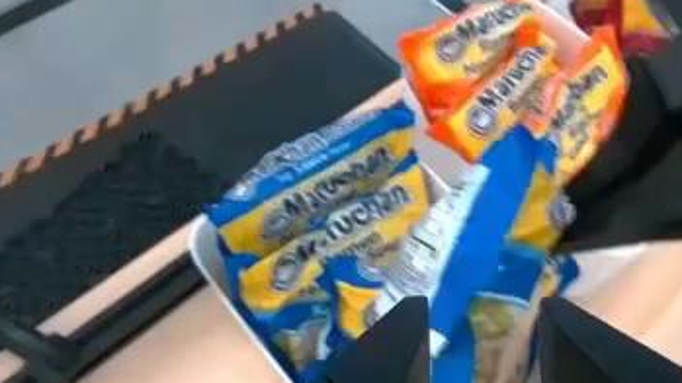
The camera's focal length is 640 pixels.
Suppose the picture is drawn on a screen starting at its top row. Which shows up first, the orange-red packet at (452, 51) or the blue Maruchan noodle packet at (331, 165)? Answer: the orange-red packet
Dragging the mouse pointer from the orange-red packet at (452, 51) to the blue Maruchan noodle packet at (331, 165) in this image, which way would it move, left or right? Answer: left
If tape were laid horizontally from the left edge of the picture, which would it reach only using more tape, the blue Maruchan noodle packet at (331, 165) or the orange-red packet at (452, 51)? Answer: the orange-red packet
